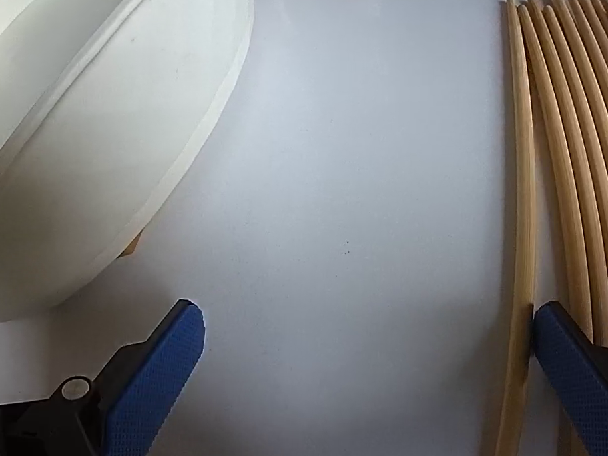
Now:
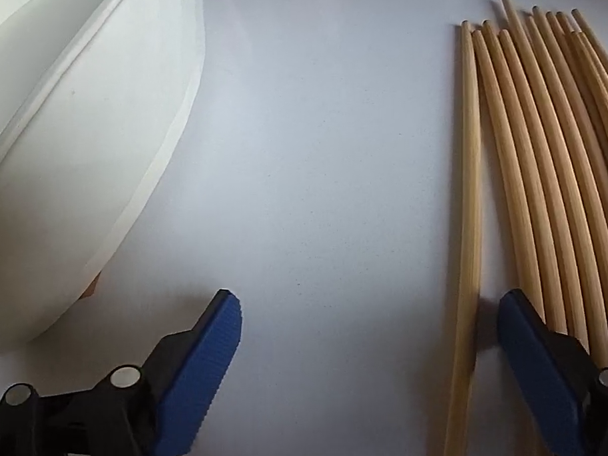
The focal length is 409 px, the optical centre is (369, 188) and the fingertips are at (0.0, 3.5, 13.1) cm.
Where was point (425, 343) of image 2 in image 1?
[478, 329]
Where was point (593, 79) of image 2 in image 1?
out of view
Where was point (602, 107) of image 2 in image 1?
out of view
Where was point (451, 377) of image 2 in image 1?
[506, 368]
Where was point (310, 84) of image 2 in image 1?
[357, 54]
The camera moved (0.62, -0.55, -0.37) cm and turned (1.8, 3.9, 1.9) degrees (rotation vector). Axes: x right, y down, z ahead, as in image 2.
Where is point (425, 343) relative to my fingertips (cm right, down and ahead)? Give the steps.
Same point in image 1: (478, 329)
Lens distortion: too large to triangulate
Depth by eye ≈ 11.7 cm
Right of the camera ≈ 1.7 cm
Down from the camera ≈ 4.7 cm
Offset = (right, down, depth) - fingertips = (1.7, 4.7, 11.7) - (0.0, 3.5, 13.1) = (1.7, 1.2, -1.4) cm
Between the fingers? yes
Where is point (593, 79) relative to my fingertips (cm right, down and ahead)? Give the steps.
Same point in image 1: out of view, so can't triangulate
Depth by eye ≈ 15.2 cm
Right of the camera ≈ 9.6 cm
Down from the camera ≈ -4.7 cm
Offset = (right, down, depth) - fingertips = (9.6, -4.7, 15.2) - (0.0, 3.5, 13.1) = (9.6, -8.2, 2.1) cm
Between the fingers? no
